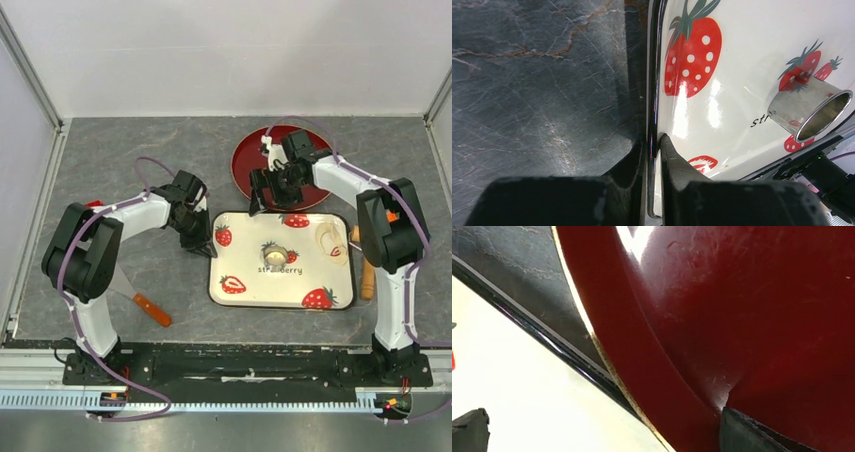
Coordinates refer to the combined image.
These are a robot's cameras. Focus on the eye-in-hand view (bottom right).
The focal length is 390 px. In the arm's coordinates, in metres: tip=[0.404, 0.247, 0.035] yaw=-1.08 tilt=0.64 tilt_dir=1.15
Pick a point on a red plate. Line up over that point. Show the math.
Red plate: at (814, 289)
Where the gripper would land: (621, 397)
Gap right in the picture ≈ 0.064 m
Gap up in the picture ≈ 0.050 m
Picture right, in the arm's axes = (cos(yaw), sin(yaw)) = (cos(-1.08), sin(-1.08)) = (0.471, -0.882)
Picture up, in the arm's axes = (-sin(yaw), cos(yaw)) = (0.882, 0.471)
Move = gap right * picture right + gap up * picture up = 0.064 * (0.471, -0.882) + 0.050 * (0.882, 0.471) = (0.074, -0.033) m
New position = tip + move = (0.404, 0.247) + (0.074, -0.033) = (0.478, 0.214) m
Length of the move = sqrt(0.074^2 + (-0.033)^2) = 0.081 m
Lined up already (within 0.02 m)? 0.081 >= 0.02, so no
